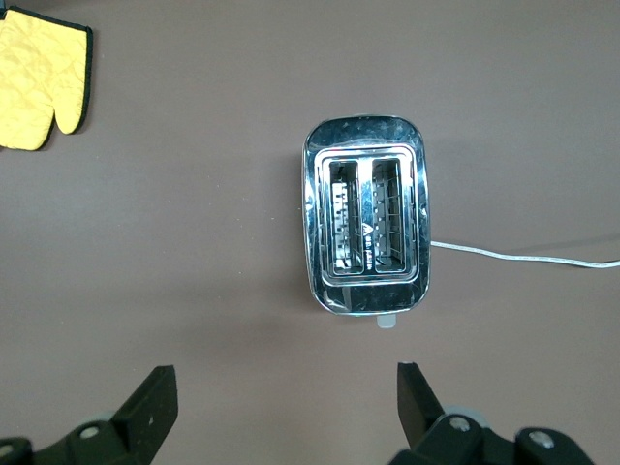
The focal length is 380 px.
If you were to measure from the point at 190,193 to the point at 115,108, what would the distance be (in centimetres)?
19.5

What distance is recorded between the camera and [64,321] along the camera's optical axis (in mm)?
660

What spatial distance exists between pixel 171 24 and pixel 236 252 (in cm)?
40.4

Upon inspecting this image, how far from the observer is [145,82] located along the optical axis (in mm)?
638

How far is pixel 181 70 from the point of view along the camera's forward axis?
63.6 centimetres

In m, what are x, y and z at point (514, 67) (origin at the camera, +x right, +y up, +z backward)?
(0.339, 0.280, -0.623)

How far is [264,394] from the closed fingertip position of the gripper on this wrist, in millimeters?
549

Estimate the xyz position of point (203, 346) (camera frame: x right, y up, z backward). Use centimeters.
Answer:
(-19.1, -19.8, -65.8)

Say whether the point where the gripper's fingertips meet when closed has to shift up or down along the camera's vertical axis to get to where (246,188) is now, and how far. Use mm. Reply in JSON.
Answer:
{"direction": "up", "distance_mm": 138}

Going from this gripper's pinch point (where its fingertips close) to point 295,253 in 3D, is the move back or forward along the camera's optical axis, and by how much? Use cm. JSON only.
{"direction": "forward", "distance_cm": 48.3}

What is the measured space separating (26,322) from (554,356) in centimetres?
93.1

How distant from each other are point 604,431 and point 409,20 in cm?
78.2

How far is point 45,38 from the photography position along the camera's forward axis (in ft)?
2.022

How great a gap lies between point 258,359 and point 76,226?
1.298ft

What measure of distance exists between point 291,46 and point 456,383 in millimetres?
645

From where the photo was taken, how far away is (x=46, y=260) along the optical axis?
0.654 m

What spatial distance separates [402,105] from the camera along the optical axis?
630 millimetres

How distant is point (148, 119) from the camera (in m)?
0.641

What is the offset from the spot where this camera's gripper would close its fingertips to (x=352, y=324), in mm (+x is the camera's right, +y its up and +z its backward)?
(80, -96, -487)

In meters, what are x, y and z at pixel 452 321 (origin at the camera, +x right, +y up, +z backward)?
(0.243, -0.151, -0.646)

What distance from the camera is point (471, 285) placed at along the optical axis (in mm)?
642

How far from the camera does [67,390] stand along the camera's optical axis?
666 mm
